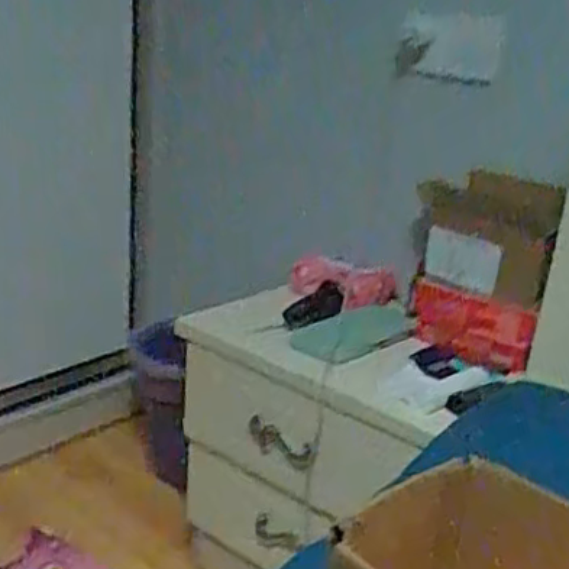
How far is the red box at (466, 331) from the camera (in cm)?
133.6
